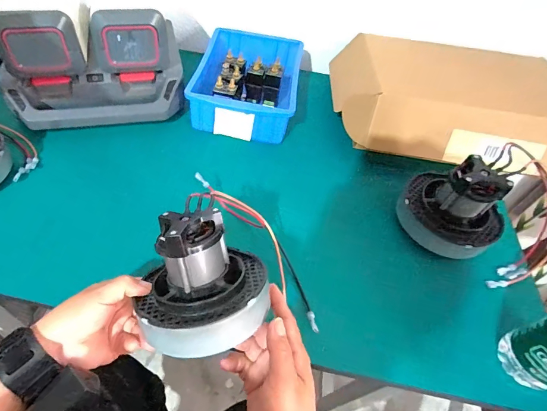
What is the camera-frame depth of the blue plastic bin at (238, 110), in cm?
62.4
